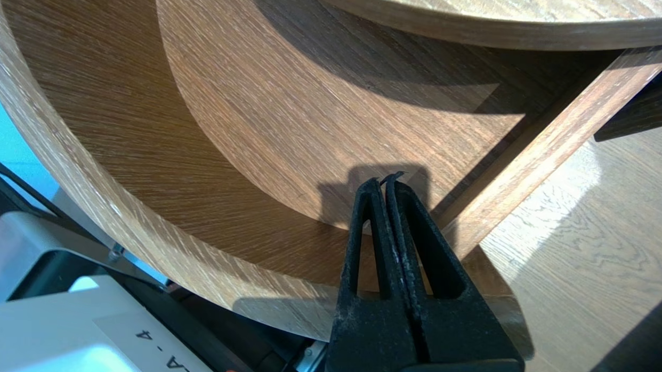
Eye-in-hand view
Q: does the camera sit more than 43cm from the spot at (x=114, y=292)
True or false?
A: false
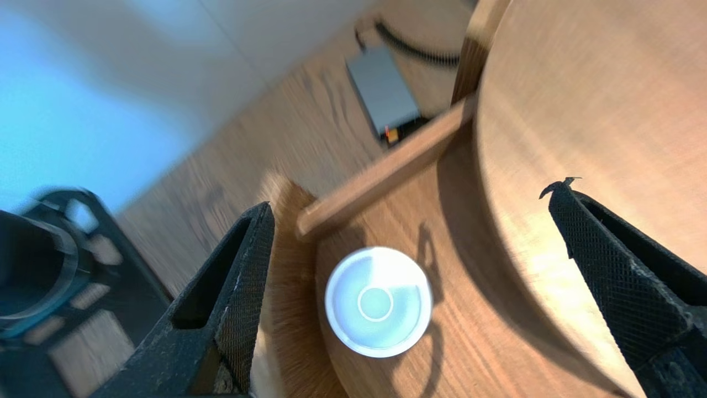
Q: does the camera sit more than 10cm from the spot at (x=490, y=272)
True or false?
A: true
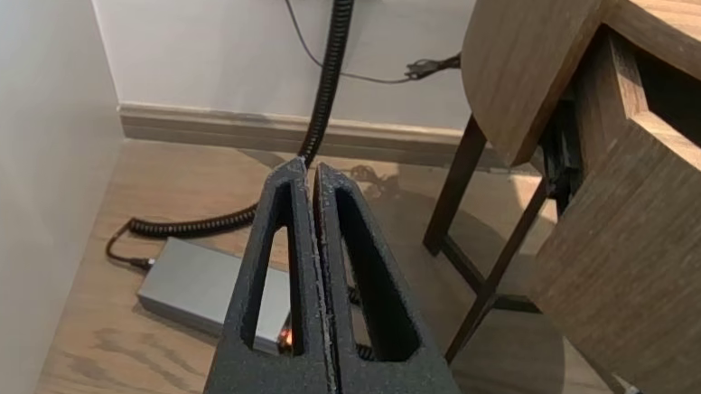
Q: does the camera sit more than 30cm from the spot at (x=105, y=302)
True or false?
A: true
